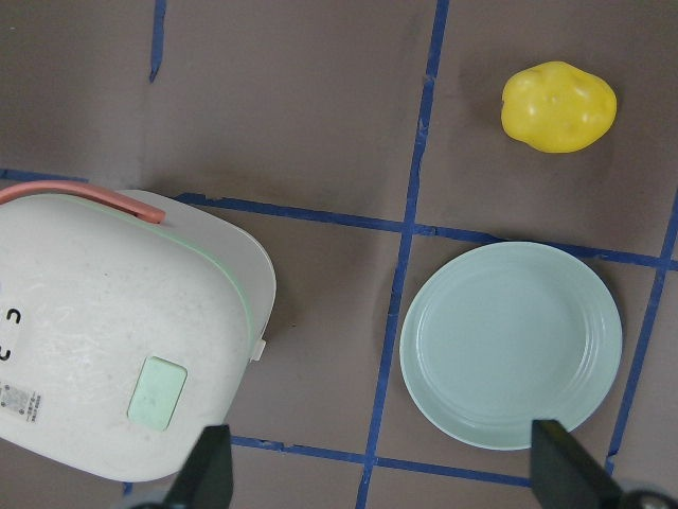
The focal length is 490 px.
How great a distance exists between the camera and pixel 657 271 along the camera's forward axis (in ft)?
1.478

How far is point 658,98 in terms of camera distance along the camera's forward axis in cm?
42.3

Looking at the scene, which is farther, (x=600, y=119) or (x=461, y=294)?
(x=461, y=294)

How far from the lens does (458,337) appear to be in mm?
459

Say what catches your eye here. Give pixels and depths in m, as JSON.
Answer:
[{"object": "green button", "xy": [156, 391], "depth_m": 0.292}]

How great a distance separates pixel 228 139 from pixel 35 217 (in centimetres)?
19.4

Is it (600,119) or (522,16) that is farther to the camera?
(522,16)

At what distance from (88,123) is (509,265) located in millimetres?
405

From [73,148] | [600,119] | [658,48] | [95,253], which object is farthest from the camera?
[73,148]

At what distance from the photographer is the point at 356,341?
474mm

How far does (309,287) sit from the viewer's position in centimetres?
46.6

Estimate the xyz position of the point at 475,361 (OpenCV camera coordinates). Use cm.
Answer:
(12.3, 10.4, 46.3)

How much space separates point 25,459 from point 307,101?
1.549 ft

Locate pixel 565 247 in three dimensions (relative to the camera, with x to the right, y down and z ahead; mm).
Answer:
(202, -3, 450)

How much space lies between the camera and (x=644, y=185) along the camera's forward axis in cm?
43.7

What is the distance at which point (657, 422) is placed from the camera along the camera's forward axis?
476 mm

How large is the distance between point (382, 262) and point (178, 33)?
0.274 meters

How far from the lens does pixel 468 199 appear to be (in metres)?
0.445
